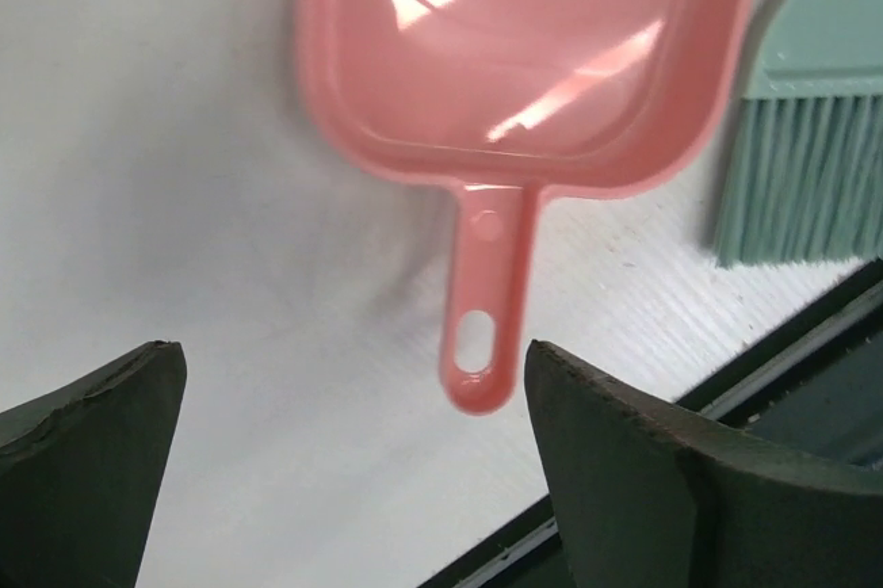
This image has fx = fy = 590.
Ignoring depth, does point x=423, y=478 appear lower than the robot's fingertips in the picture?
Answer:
yes
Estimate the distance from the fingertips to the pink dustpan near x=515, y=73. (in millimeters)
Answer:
125 millimeters
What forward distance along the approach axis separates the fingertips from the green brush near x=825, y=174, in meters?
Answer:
0.090 meters
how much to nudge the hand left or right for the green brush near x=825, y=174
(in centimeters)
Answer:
right by 17.6 centimeters
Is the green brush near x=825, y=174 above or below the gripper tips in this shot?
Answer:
above
